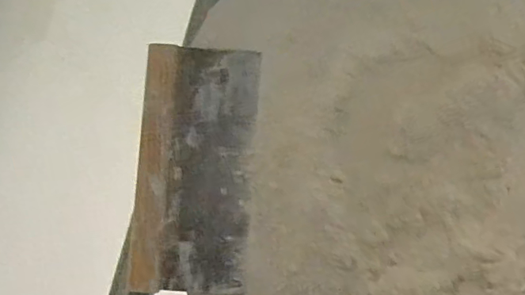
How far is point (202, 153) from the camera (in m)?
0.505
